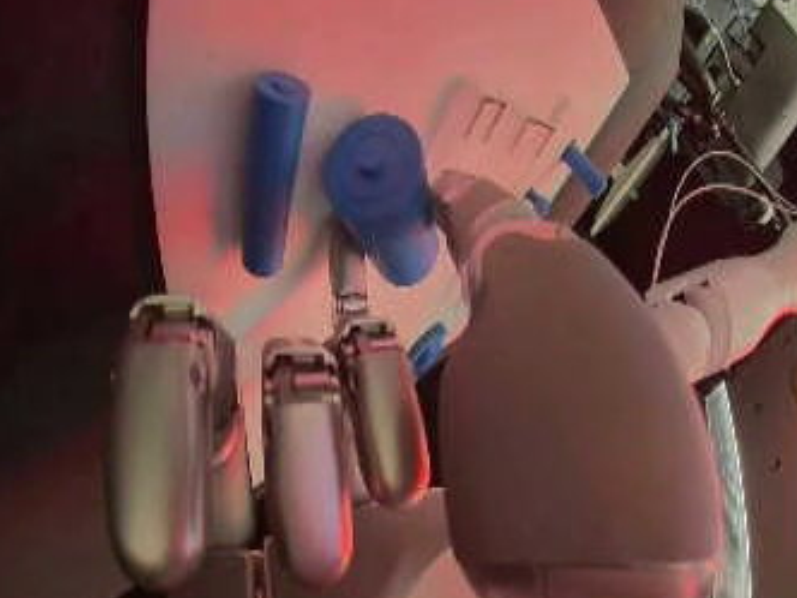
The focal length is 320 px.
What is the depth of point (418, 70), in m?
0.102
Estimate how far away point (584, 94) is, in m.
0.213
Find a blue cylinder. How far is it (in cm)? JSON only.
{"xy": [272, 174], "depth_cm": 7.3}
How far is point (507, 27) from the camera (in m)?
0.114
